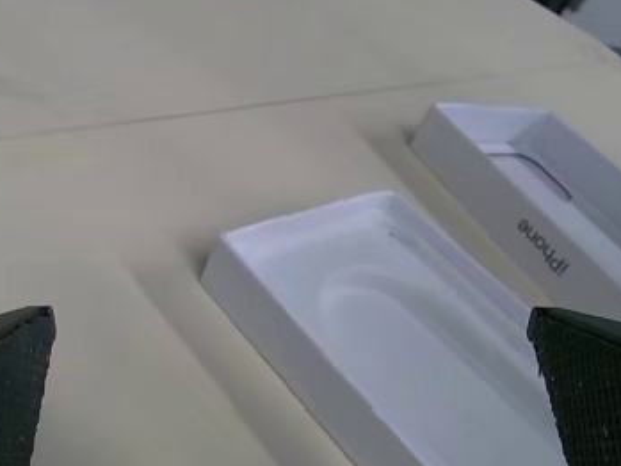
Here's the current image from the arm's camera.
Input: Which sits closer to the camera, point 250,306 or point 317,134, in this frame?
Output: point 250,306
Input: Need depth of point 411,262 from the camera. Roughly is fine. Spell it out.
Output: twenty-eight centimetres
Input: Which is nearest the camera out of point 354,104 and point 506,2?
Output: point 354,104
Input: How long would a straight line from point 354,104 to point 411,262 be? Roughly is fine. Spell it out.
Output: thirteen centimetres
